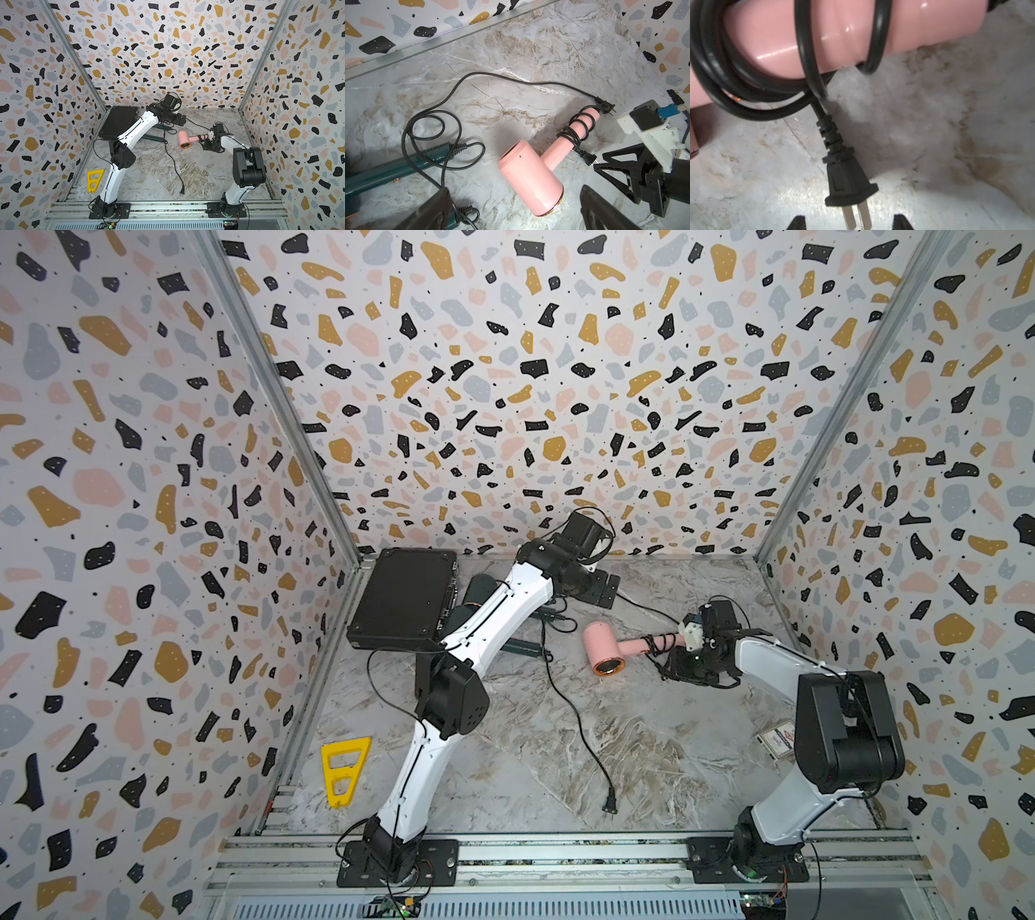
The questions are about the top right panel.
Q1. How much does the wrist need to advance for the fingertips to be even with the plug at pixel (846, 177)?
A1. 0.6in

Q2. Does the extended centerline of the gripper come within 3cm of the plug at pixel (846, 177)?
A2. yes

